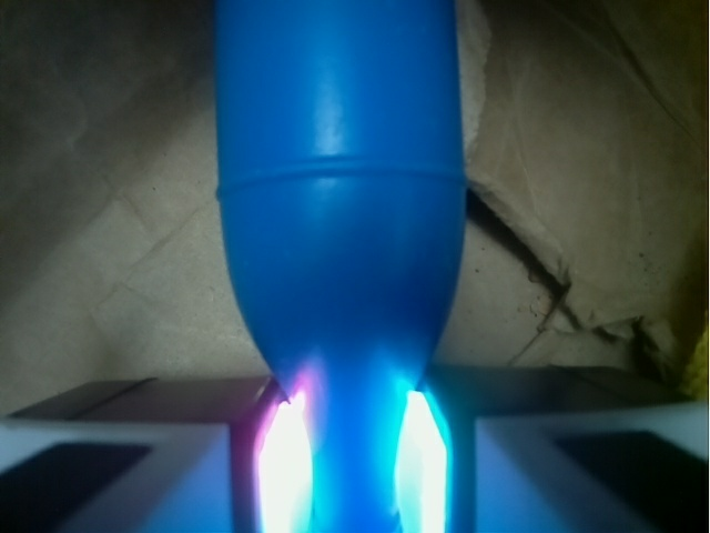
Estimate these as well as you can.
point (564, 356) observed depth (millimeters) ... 74
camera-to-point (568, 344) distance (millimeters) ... 74
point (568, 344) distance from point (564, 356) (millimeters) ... 3
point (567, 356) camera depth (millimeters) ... 74
